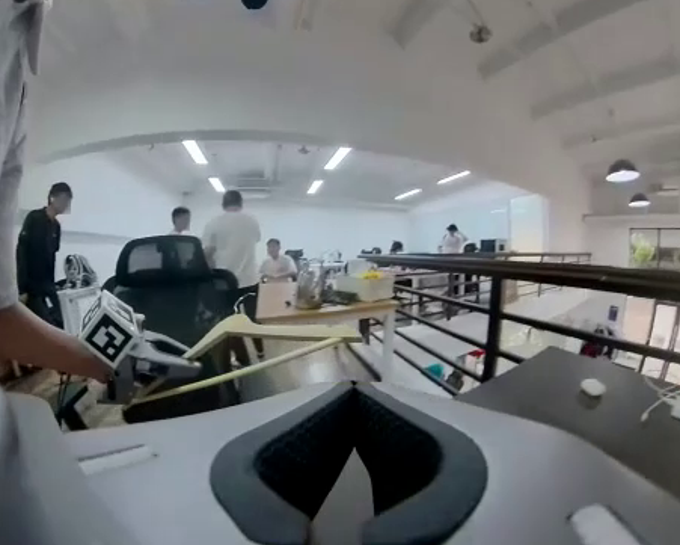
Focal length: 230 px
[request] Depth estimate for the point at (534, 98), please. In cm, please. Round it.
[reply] ~253 cm
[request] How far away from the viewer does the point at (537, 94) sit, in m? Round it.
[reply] ~2.39 m
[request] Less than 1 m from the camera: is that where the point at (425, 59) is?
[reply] No
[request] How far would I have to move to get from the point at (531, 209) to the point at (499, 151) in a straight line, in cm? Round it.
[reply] ~223 cm
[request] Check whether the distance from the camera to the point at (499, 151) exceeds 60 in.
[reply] Yes
